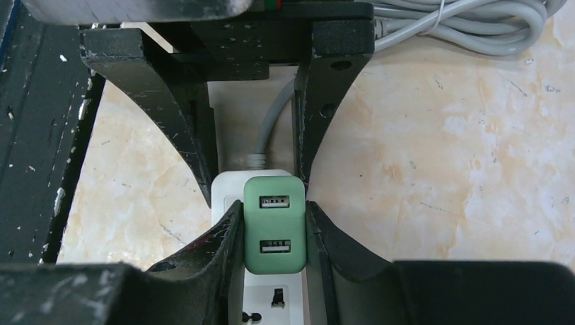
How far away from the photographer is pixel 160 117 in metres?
0.136

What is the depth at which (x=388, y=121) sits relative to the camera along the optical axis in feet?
0.695

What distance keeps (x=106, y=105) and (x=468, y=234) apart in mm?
263

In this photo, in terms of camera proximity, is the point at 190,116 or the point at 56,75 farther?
the point at 56,75

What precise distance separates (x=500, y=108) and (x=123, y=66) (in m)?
0.234

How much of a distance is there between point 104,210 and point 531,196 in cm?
29.1

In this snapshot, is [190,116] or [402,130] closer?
[190,116]

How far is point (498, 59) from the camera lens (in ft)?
0.715

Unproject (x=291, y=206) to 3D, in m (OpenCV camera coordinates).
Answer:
(0.002, 0.018, 0.125)

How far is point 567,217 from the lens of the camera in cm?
20.7

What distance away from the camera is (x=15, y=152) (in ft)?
0.669

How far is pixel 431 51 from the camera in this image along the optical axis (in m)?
0.218

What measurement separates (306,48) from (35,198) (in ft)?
0.673

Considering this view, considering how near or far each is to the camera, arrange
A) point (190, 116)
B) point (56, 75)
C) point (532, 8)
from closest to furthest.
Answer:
point (190, 116) → point (532, 8) → point (56, 75)

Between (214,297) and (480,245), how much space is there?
20.3 centimetres

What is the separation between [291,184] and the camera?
0.415 ft

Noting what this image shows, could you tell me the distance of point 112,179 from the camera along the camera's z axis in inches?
8.08

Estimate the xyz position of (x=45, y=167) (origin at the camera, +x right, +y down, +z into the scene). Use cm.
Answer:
(-16.3, 0.4, 20.4)

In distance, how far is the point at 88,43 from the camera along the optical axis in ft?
0.319

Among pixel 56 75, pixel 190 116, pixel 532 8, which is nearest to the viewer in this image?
pixel 190 116

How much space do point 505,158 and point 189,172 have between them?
21.8cm

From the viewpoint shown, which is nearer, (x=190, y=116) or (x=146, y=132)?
(x=190, y=116)

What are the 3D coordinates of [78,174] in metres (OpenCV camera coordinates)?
(-0.141, 0.008, 0.205)
